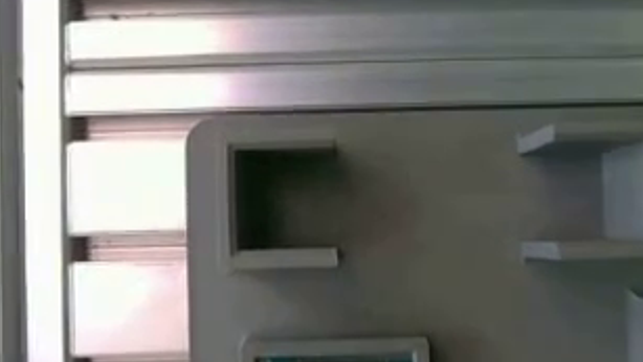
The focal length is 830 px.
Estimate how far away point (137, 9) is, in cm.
28.0
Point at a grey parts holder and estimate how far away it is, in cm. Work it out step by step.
Pixel: (627, 160)
Endpoints: (592, 125), (597, 259)
Apparent size = √((597 − 592)² + (259 − 125)²) = 134 px
Real size ≈ 3.7 cm
Depth = focal length × real size ÷ apparent size = 830 × 3.7 ÷ 134 = 22.9 cm
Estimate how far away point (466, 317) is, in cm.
26.8
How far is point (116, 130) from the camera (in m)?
0.28
